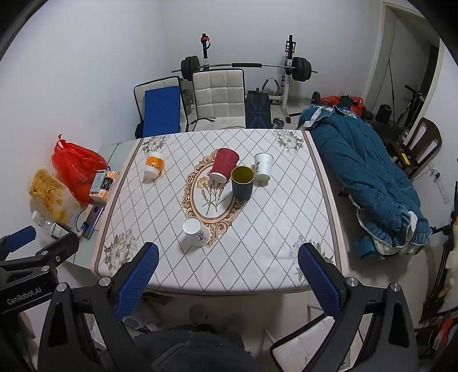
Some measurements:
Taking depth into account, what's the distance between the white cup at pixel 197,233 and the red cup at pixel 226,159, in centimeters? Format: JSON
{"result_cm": 28.4}
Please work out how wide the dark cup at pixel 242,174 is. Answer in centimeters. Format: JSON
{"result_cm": 6.3}
